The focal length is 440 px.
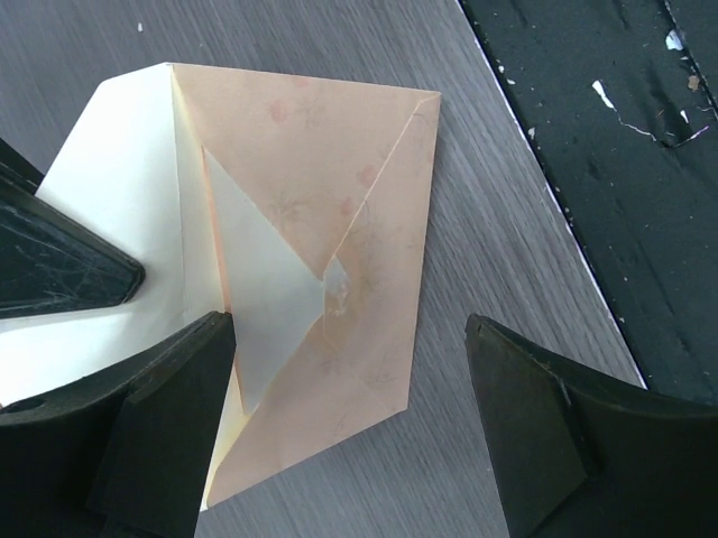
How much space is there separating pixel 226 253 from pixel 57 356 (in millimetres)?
62

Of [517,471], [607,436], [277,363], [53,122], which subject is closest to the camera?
[607,436]

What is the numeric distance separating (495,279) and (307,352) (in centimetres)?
9.4

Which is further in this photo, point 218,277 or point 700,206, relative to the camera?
point 700,206

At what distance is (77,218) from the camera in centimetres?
12.6

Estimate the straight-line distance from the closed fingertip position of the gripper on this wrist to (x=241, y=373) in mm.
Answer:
43

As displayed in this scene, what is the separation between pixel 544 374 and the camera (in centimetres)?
9.1

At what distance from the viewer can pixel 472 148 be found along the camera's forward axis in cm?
20.0

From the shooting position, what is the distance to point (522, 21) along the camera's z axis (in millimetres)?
183

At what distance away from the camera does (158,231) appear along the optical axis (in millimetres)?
131

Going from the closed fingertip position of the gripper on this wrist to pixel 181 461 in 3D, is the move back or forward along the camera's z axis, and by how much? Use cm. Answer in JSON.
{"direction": "back", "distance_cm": 4.6}

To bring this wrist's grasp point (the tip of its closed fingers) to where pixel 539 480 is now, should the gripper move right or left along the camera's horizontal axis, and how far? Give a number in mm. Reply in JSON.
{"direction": "right", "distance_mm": 41}

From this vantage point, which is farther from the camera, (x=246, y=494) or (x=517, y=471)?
(x=246, y=494)

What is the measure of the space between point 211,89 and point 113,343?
84mm

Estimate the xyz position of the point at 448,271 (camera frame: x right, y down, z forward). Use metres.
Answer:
(0.043, 0.000, 0.215)

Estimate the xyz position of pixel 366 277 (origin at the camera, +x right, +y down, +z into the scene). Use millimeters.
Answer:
(3, 3, 187)

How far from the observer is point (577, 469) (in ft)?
0.251

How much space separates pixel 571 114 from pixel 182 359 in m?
0.173

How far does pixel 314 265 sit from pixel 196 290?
0.044 m

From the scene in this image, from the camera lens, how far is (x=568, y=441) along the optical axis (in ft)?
0.261

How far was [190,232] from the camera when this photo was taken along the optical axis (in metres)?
0.135

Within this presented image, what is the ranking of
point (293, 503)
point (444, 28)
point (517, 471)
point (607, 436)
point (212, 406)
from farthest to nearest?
point (293, 503) → point (444, 28) → point (212, 406) → point (517, 471) → point (607, 436)

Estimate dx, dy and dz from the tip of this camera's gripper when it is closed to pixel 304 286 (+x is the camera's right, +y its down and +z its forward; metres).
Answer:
(-0.017, -0.013, 0.015)

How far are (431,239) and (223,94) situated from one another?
0.120 m

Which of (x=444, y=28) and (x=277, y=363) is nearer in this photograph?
(x=277, y=363)

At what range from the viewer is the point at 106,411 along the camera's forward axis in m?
0.073

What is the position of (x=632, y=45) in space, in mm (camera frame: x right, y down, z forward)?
(105, -87, 168)
